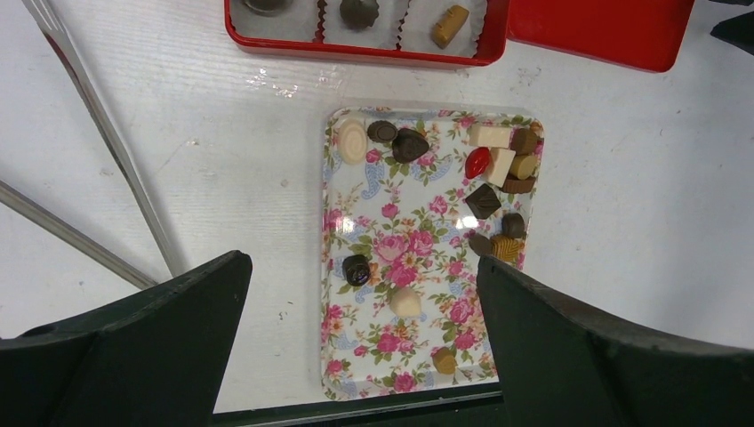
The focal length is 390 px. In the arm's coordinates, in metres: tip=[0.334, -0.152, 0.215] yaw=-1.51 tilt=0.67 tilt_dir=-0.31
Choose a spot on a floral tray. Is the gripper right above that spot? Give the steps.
Floral tray: pixel (399, 220)
Where the gripper would land: (307, 176)
Error right in the picture: about 0.085 m
Error up in the picture: about -0.044 m
Picture right, in the arm's axes = (cos(yaw), sin(yaw)) = (cos(-1.51), sin(-1.51)) = (0.061, -0.998)
Picture up, in the arm's axes = (-sin(yaw), cos(yaw)) = (0.998, 0.061)
Move = error right * picture right + error up * picture up = 0.085 * (0.061, -0.998) + (-0.044) * (0.998, 0.061) = (-0.039, -0.088) m
New position = tip + move = (0.334, -0.152) + (-0.039, -0.088) = (0.295, -0.240) m
Distance to move = sqrt((-0.039)^2 + (-0.088)^2) = 0.096 m
Lined up (within 0.02 m)? 0.096 >= 0.02, so no
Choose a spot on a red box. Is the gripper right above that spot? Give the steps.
Red box: pixel (315, 49)
Where the gripper would land: (307, 176)
Error right in the picture: about 0.002 m
Error up in the picture: about 0.097 m
Picture right, in the arm's axes = (cos(yaw), sin(yaw)) = (cos(-1.51), sin(-1.51)) = (0.061, -0.998)
Picture up, in the arm's axes = (-sin(yaw), cos(yaw)) = (0.998, 0.061)
Move = error right * picture right + error up * picture up = 0.002 * (0.061, -0.998) + 0.097 * (0.998, 0.061) = (0.097, 0.004) m
New position = tip + move = (0.334, -0.152) + (0.097, 0.004) = (0.431, -0.148) m
Distance to move = sqrt(0.097^2 + 0.004^2) = 0.097 m
Lined up (within 0.02 m)? 0.097 >= 0.02, so no
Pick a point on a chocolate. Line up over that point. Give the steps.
Chocolate: pixel (483, 202)
Where the gripper would land: (307, 176)
Error right in the picture: about 0.164 m
Error up in the picture: about -0.027 m
Picture right, in the arm's axes = (cos(yaw), sin(yaw)) = (cos(-1.51), sin(-1.51)) = (0.061, -0.998)
Picture up, in the arm's axes = (-sin(yaw), cos(yaw)) = (0.998, 0.061)
Move = error right * picture right + error up * picture up = 0.164 * (0.061, -0.998) + (-0.027) * (0.998, 0.061) = (-0.017, -0.165) m
New position = tip + move = (0.334, -0.152) + (-0.017, -0.165) = (0.317, -0.317) m
Distance to move = sqrt((-0.017)^2 + (-0.165)^2) = 0.166 m
Already lined up (within 0.02 m)? 0.166 >= 0.02, so no
